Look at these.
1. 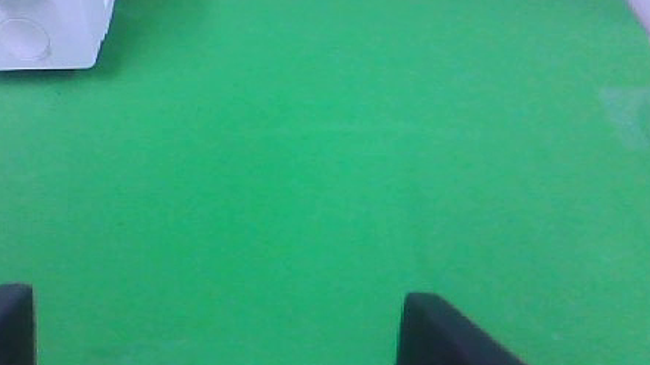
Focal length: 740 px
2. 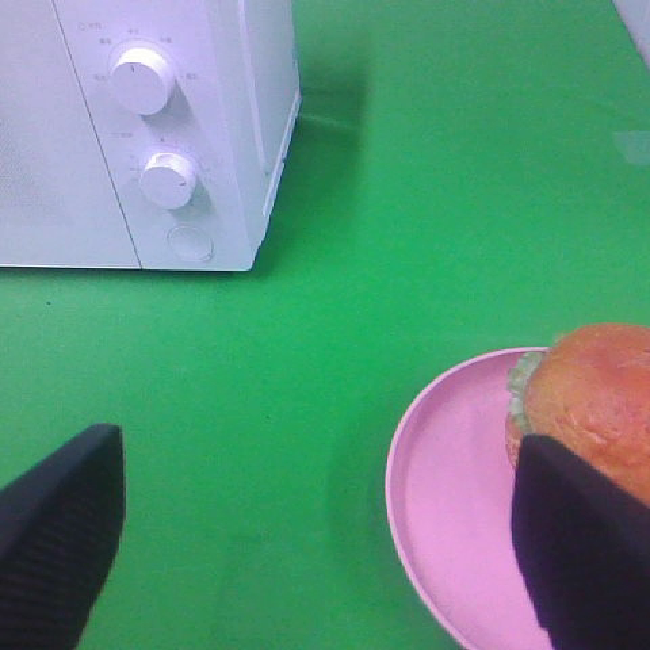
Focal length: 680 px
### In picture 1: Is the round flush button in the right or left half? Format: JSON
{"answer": "left"}

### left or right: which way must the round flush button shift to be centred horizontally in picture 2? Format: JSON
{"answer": "right"}

